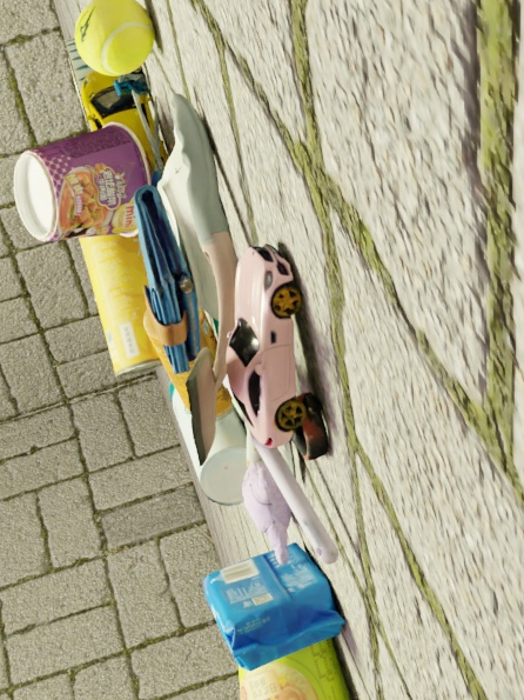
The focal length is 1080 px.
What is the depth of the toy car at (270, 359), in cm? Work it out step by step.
Endpoints: (262, 247), (267, 448)
Real size: about 11.7 cm
Size in pixels = sqrt((267 - 262)^2 + (448 - 247)^2) = 201 px
Distance = focal length * real size / size in pixels = 1080 * 11.7 / 201 = 62.9 cm
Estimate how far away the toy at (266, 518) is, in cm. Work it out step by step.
Endpoints: (243, 478), (288, 558)
Real size: about 8.0 cm
Size in pixels = sqrt((288 - 243)^2 + (558 - 478)^2) = 92 px
Distance = focal length * real size / size in pixels = 1080 * 8.0 / 92 = 93.9 cm
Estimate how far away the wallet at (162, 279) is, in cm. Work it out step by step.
Endpoints: (149, 184), (187, 371)
Real size: about 15.7 cm
Size in pixels = sqrt((187 - 149)^2 + (371 - 184)^2) = 191 px
Distance = focal length * real size / size in pixels = 1080 * 15.7 / 191 = 88.8 cm
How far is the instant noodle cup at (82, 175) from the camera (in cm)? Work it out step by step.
Endpoints: (13, 182), (149, 182)
Real size: about 12.7 cm
Size in pixels = 149 - 13 = 136 px
Distance = focal length * real size / size in pixels = 1080 * 12.7 / 136 = 100.9 cm
